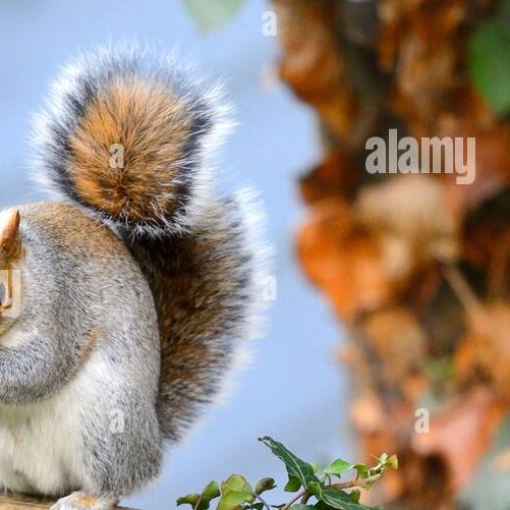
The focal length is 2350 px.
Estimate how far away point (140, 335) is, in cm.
124.2
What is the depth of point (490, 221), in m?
1.561
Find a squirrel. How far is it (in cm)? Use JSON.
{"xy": [88, 296], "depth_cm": 123.3}
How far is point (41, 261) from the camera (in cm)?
123.5
